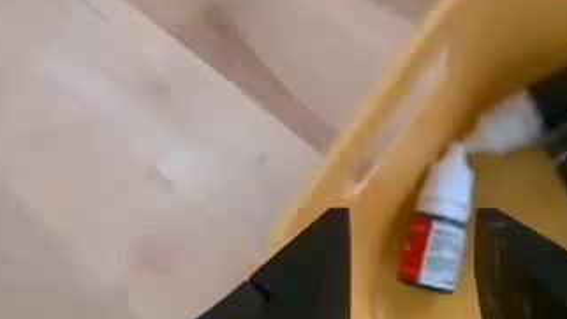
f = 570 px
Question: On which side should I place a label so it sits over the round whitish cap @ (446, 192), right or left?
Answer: right

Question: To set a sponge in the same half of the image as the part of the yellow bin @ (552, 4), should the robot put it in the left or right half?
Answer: right

